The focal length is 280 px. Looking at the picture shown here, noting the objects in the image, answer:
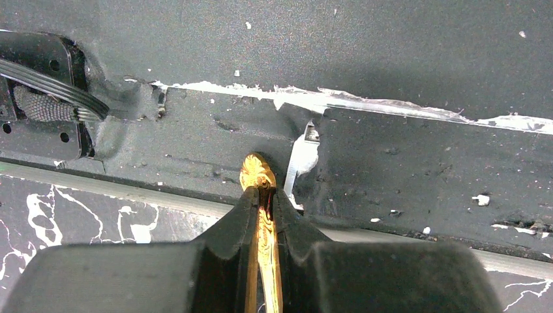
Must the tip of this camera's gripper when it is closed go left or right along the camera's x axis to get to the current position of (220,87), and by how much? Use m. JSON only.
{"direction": "left", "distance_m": 0.024}

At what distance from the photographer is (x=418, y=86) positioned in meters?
0.126

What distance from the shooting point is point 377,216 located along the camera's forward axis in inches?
5.94

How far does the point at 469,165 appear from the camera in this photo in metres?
0.134

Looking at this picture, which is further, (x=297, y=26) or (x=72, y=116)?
(x=72, y=116)

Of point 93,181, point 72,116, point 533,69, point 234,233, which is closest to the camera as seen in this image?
point 234,233

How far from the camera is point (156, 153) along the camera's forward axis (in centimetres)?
16.5

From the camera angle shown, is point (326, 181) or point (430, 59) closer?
point (430, 59)

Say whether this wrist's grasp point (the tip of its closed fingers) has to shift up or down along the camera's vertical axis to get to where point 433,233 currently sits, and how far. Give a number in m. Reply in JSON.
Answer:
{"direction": "down", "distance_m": 0.021}

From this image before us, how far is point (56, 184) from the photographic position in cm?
18.4

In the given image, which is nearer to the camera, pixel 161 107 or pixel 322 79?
pixel 322 79

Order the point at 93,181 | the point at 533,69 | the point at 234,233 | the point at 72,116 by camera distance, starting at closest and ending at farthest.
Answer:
the point at 234,233
the point at 533,69
the point at 72,116
the point at 93,181

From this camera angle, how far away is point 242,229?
8.8 centimetres

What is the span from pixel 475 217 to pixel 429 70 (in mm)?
78

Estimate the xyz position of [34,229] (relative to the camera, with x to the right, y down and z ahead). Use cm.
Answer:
(-16.9, 5.0, 19.8)

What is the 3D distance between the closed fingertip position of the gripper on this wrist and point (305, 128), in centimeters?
3.9

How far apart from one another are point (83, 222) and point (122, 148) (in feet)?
0.213

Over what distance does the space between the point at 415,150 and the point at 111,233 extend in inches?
7.52

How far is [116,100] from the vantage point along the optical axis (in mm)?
157

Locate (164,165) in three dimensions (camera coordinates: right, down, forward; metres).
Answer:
(-0.064, 0.004, 0.167)

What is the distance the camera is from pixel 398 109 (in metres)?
0.132

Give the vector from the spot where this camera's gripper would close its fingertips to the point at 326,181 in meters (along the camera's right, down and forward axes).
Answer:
(0.032, -0.006, 0.002)

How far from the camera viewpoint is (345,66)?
0.130 meters

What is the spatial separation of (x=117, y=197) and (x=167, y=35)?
104 millimetres

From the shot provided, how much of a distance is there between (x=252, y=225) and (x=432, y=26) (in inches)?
4.39

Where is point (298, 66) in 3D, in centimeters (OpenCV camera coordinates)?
(1.3, -4.4, 13.4)

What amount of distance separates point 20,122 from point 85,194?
0.182ft
